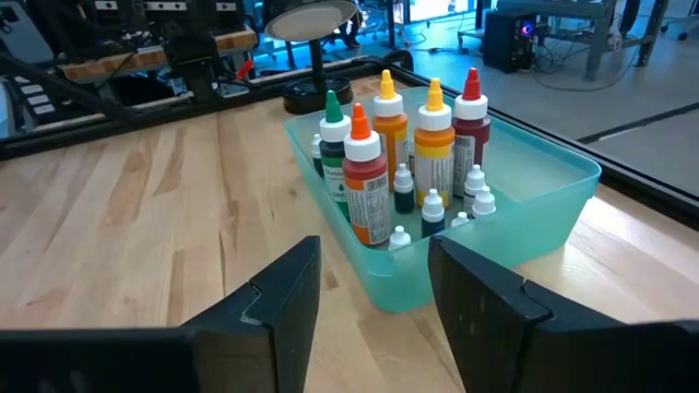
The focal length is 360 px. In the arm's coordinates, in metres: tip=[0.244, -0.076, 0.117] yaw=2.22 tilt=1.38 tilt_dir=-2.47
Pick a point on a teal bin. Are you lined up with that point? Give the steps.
Teal bin: at (523, 236)
Where the gripper would land if lowered straight down: below the image
Gap right in the image: about 0.098 m
Gap up in the image: about 0.114 m
Image right, in the arm's axes = (cos(yaw), sin(yaw)) = (cos(2.22), sin(2.22)) = (-0.605, 0.797)
Image up, in the arm's axes = (-sin(yaw), cos(yaw)) = (-0.797, -0.605)
Move = gap right * image right + gap up * image up = 0.098 * (-0.605, 0.797) + 0.114 * (-0.797, -0.605) = (-0.150, 0.009) m
Target = tip + move = (0.244, -0.076) + (-0.150, 0.009) = (0.094, -0.067) m
Distance to move = sqrt((-0.150)^2 + 0.009^2) = 0.150 m
Lined up (within 0.02 m)? 0.150 >= 0.02, so no
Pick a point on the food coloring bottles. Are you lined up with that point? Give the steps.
Food coloring bottles: at (435, 149)
Where the gripper would land if lowered straight down: below the image
Gap right in the image: about 0.055 m
Gap up in the image: about 0.194 m
Image right, in the arm's axes = (cos(yaw), sin(yaw)) = (cos(2.22), sin(2.22)) = (-0.605, 0.797)
Image up, in the arm's axes = (-sin(yaw), cos(yaw)) = (-0.797, -0.605)
Move = gap right * image right + gap up * image up = 0.055 * (-0.605, 0.797) + 0.194 * (-0.797, -0.605) = (-0.188, -0.074) m
Target = tip + move = (0.244, -0.076) + (-0.188, -0.074) = (0.056, -0.150) m
Distance to move = sqrt((-0.188)^2 + (-0.074)^2) = 0.202 m
Lined up (within 0.02 m)? 0.202 >= 0.02, so no
